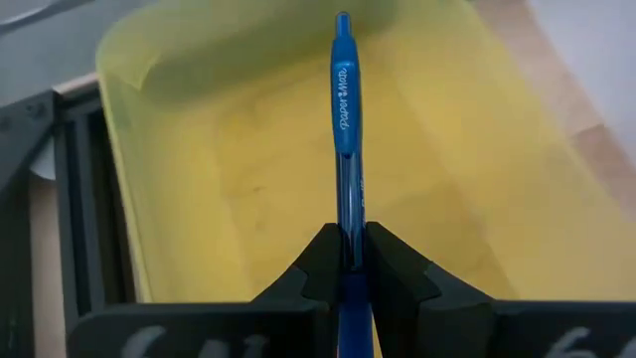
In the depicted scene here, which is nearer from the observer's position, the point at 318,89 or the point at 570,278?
the point at 570,278

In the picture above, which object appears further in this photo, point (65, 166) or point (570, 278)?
point (65, 166)

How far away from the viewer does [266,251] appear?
154mm

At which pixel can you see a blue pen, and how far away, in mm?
(342, 118), 104 mm

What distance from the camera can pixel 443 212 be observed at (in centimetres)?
15.0

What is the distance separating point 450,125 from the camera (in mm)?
162

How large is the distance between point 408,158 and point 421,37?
0.236 ft

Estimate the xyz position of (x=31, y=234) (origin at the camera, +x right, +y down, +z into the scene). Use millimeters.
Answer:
(-154, 27, 169)

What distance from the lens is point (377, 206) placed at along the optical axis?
0.507ft

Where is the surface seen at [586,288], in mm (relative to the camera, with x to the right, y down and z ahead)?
(113, 45, 136)

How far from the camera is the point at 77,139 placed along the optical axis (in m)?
0.167

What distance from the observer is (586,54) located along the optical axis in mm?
162

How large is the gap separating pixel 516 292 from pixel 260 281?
11.3cm

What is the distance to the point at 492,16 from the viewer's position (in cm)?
17.5

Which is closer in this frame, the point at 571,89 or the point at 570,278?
the point at 570,278

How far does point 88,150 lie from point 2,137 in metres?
0.047

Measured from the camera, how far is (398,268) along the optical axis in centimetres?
7.4

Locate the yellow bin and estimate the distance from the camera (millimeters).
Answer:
[199, 149], 172 millimeters
